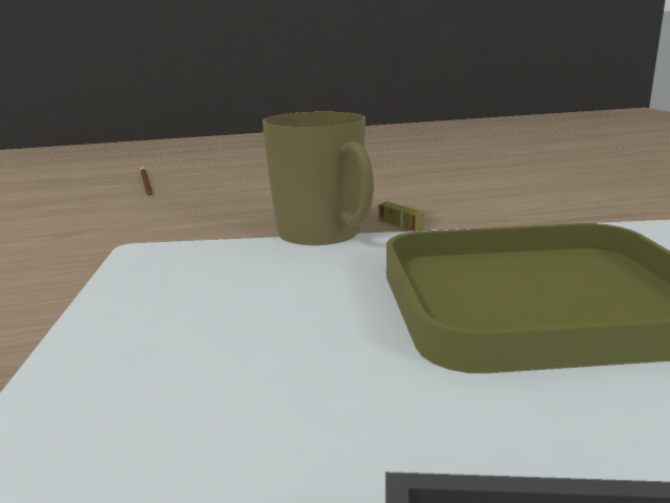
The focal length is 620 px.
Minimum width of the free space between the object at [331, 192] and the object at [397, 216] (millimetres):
28 mm
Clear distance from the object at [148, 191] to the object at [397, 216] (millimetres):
282 mm
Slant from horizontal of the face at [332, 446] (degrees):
0 degrees
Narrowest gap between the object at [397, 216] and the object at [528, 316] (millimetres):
72 mm
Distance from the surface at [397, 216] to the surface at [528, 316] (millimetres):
220 mm
